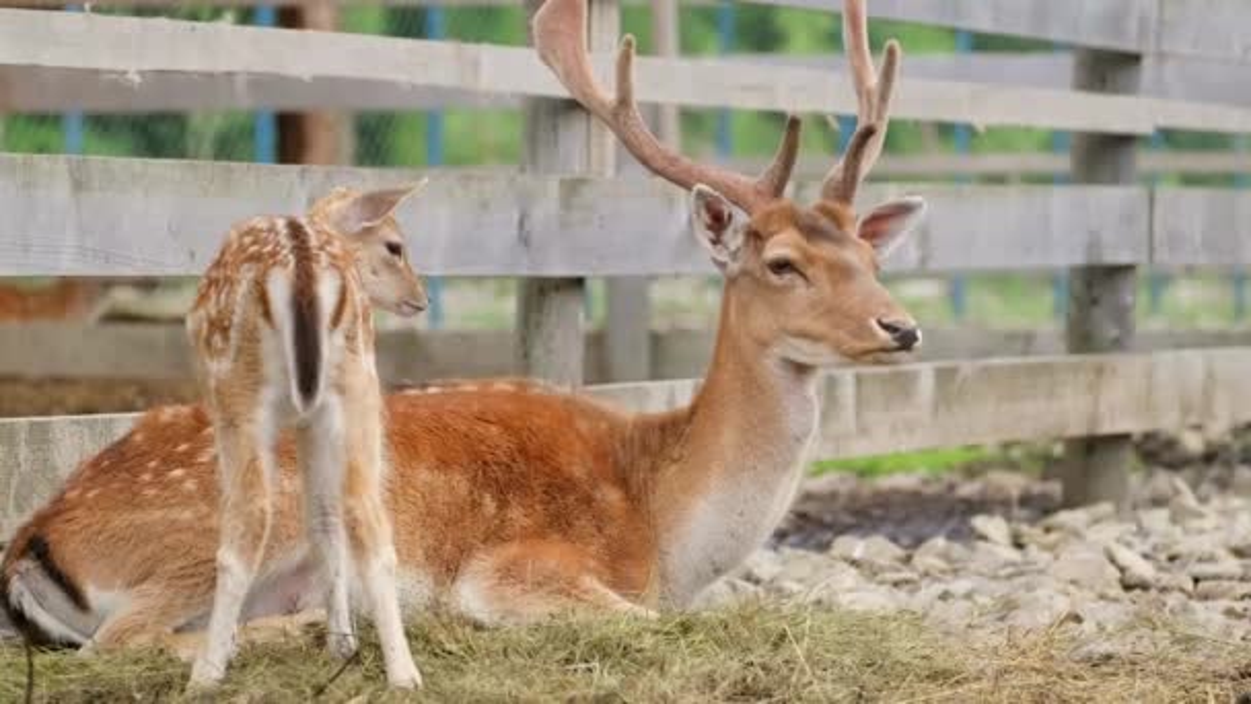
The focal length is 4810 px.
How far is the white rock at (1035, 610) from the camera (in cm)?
1330.5
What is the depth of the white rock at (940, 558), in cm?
1635.9
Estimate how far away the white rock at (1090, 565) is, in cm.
1512.5
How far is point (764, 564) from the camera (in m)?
15.46
